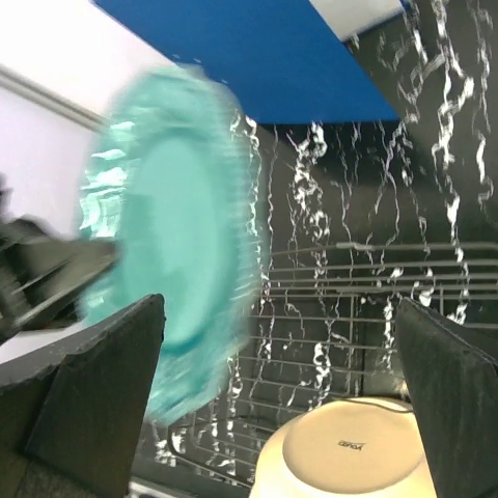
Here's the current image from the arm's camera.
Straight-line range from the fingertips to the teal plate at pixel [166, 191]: 13.7 cm.
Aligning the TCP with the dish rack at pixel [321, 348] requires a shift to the right.
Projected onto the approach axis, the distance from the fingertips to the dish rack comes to 17.4 cm.
